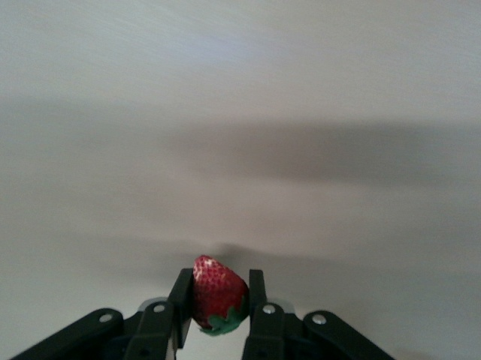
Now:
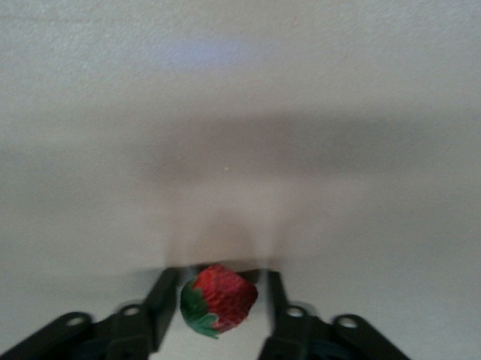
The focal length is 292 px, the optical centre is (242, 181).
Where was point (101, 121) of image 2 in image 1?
[405, 281]
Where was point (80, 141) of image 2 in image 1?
[383, 291]
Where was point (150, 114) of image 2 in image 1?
[445, 284]
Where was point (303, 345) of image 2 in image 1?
on the gripper
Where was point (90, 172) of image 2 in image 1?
[380, 310]
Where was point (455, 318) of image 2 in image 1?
out of view
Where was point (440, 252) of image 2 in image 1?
out of view
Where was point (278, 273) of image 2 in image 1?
on the gripper
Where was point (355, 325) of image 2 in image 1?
on the gripper
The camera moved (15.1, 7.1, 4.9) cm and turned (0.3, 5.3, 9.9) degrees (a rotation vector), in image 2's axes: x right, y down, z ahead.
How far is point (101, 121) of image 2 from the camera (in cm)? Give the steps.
Same point in image 1: (405, 281)
Lens distortion: small
Corrected for the turn = (405, 281) rotated by (-0.3, -5.3, -9.9) degrees = (385, 252)
Disparity in x = 385 - 101 = 284 px
Pixels from centre = 385 - 242 = 143 px
Depth = (focal length * move right - pixels from centre * move ahead) / disparity = (292 * 15.1 - 143 * 4.9) / 284 = (4409.2 - 700.7) / 284 = 3708.5 / 284 = 13.1 cm
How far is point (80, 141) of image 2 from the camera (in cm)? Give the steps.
Same point in image 1: (383, 291)
Lens distortion: small
Corrected for the turn = (383, 291) rotated by (-0.3, -5.3, -9.9) degrees = (367, 266)
Disparity in x = 367 - 80 = 287 px
Pixels from centre = 367 - 242 = 125 px
Depth = (focal length * move right - pixels from centre * move ahead) / disparity = (292 * 15.1 - 125 * 4.9) / 287 = (4409.2 - 612.5) / 287 = 3796.7 / 287 = 13.2 cm
